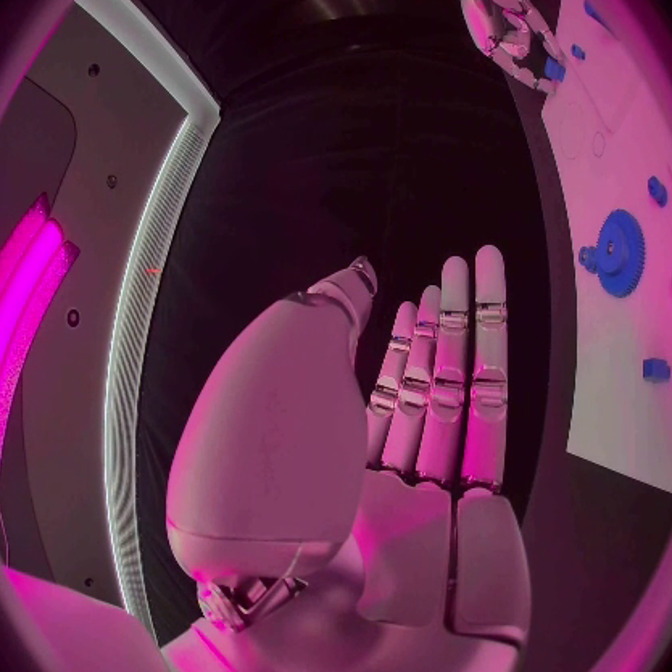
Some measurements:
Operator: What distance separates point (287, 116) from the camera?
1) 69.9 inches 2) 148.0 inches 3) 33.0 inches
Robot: 3
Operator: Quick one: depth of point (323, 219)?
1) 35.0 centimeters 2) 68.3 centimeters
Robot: 2
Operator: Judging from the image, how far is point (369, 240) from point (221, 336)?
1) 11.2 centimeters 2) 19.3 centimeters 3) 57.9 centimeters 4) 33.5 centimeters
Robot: 3
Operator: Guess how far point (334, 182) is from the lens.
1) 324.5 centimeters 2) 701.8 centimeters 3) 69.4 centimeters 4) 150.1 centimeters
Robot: 3
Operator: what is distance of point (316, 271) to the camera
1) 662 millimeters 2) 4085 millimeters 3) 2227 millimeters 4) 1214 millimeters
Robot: 1
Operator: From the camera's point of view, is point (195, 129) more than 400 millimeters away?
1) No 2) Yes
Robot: 2
